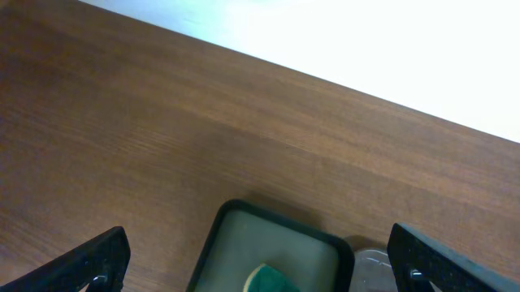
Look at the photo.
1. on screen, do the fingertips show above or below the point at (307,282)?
above
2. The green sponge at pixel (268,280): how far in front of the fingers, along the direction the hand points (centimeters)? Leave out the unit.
15.0
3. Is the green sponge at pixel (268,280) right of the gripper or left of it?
right
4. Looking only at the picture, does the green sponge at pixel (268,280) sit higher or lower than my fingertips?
lower
